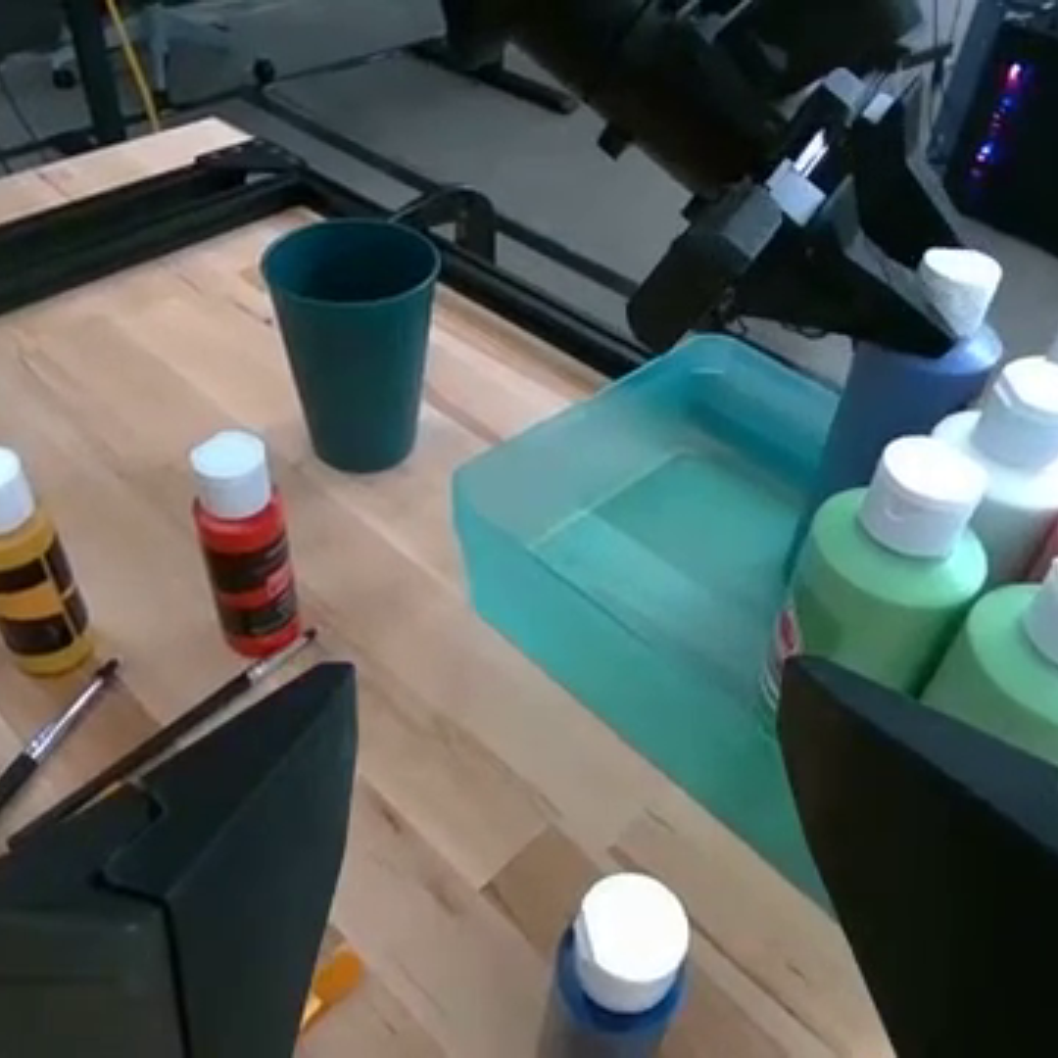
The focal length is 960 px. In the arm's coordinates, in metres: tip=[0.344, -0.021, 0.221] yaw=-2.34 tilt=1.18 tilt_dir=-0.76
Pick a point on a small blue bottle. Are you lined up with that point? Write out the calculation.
Small blue bottle: at (615, 1000)
Spot straight below the gripper: below the image
Offset right in the image ≈ 0.013 m
Offset up in the image ≈ 0.022 m
Image right, in the arm's axes = (cos(yaw), sin(yaw)) = (cos(-2.34), sin(-2.34)) = (-0.696, -0.718)
Image up, in the arm's axes = (-sin(yaw), cos(yaw)) = (0.718, -0.696)
Move = offset right · image right + offset up · image up = 0.013 · (-0.696, -0.718) + 0.022 · (0.718, -0.696) = (0.007, -0.025) m
New position = tip + move = (0.344, -0.021) + (0.007, -0.025) = (0.351, -0.046) m
Length of the move = √(0.007² + (-0.025)²) = 0.026 m
Lined up (within 0.02 m)? 0.026 ≥ 0.02, so no
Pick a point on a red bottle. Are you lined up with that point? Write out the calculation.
Red bottle: at (236, 498)
Spot straight below the gripper: below the image
Offset right in the image ≈ -0.110 m
Offset up in the image ≈ 0.196 m
Image right, in the arm's axes = (cos(yaw), sin(yaw)) = (cos(-2.34), sin(-2.34)) = (-0.696, -0.718)
Image up, in the arm's axes = (-sin(yaw), cos(yaw)) = (0.718, -0.696)
Move = offset right · image right + offset up · image up = -0.110 · (-0.696, -0.718) + 0.196 · (0.718, -0.696) = (0.217, -0.057) m
New position = tip + move = (0.344, -0.021) + (0.217, -0.057) = (0.561, -0.078) m
Length of the move = √(0.217² + (-0.057)²) = 0.224 m
Lined up (within 0.02 m)? 0.224 ≥ 0.02, so no
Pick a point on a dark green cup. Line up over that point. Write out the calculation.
Dark green cup: at (348, 268)
Spot straight below the gripper: below the image
Offset right in the image ≈ -0.089 m
Offset up in the image ≈ 0.371 m
Image right, in the arm's axes = (cos(yaw), sin(yaw)) = (cos(-2.34), sin(-2.34)) = (-0.696, -0.718)
Image up, in the arm's axes = (-sin(yaw), cos(yaw)) = (0.718, -0.696)
Move = offset right · image right + offset up · image up = -0.089 · (-0.696, -0.718) + 0.371 · (0.718, -0.696) = (0.328, -0.194) m
New position = tip + move = (0.344, -0.021) + (0.328, -0.194) = (0.672, -0.215) m
Length of the move = √(0.328² + (-0.194)²) = 0.381 m
Lined up to begin with (within 0.02 m)? 0.381 ≥ 0.02, so no
